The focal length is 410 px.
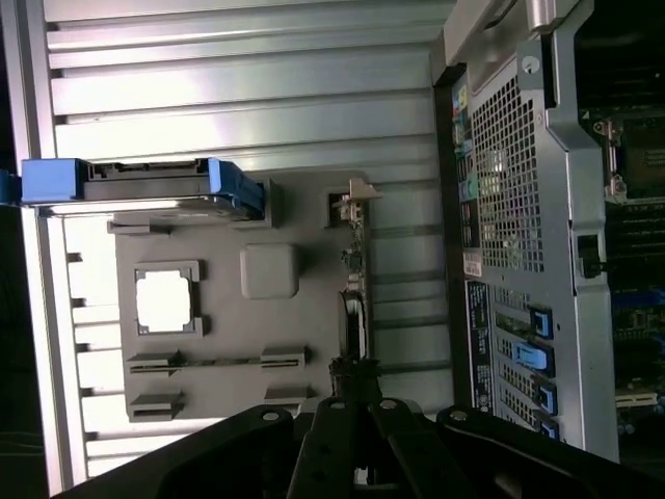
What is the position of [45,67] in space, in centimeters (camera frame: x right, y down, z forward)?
(-25.3, -16.6, 35.7)

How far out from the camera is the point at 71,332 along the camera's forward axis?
14.22 inches

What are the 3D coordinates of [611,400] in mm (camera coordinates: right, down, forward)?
(132, 69, 190)

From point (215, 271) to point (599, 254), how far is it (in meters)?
0.279

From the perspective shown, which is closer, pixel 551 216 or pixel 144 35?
pixel 551 216

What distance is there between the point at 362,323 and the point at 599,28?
292 mm

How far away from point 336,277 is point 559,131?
20.6 centimetres

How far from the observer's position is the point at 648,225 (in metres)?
0.336

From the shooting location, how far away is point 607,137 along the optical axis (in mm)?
334

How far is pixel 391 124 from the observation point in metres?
0.353

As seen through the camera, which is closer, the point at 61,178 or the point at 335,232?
the point at 61,178

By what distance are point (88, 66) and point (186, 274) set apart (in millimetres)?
206

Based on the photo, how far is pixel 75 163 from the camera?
0.197 m

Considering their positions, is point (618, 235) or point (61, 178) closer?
point (61, 178)

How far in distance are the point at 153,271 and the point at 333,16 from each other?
0.266 metres

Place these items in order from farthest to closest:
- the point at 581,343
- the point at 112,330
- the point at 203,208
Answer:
the point at 112,330, the point at 203,208, the point at 581,343

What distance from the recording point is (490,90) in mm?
261

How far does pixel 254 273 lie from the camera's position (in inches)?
8.34

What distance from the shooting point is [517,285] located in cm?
24.7

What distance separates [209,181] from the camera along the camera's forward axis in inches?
7.92

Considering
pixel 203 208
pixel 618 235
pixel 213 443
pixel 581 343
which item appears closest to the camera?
pixel 213 443

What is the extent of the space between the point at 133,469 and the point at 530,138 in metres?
0.226

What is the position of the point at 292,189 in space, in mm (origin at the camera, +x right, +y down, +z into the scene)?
(-34, -56, 353)
